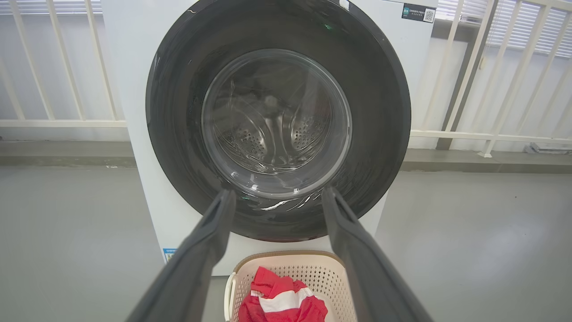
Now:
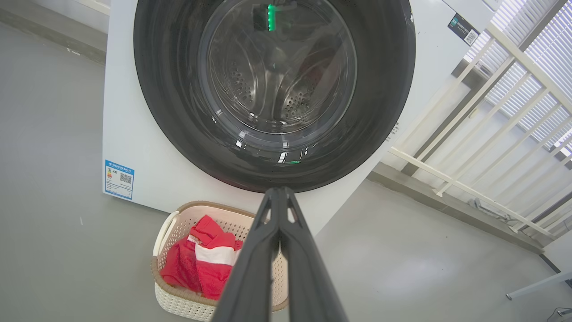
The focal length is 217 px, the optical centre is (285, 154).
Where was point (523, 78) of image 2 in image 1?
[516, 8]
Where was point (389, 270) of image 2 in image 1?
[467, 256]
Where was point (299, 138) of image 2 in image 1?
[317, 163]
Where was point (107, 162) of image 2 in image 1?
[165, 250]
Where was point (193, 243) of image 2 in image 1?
[256, 297]
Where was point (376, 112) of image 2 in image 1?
[374, 115]
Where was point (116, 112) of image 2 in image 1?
[156, 203]
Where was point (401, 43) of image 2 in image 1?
[367, 48]
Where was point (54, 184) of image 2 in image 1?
[126, 282]
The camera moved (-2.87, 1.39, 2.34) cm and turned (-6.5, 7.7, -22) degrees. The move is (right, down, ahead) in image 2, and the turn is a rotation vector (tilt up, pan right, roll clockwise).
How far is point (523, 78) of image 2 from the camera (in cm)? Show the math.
Same point in image 1: (516, 8)
Lens distortion: too large to triangulate
Depth ≈ 100.3 cm
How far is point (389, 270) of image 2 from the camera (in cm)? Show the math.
Same point in image 1: (467, 256)
Lens distortion: too large to triangulate
Depth ≈ 78.9 cm
